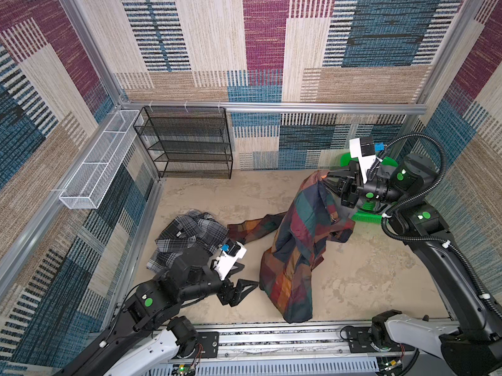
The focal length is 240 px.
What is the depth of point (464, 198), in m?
0.79
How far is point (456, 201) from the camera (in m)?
0.83
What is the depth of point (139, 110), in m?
0.91
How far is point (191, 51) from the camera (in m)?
0.82
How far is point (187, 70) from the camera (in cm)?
86.9
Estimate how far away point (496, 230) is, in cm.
68.0
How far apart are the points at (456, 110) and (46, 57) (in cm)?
124.8
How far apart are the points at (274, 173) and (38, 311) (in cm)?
97.7
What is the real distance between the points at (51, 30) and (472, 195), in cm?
132.8
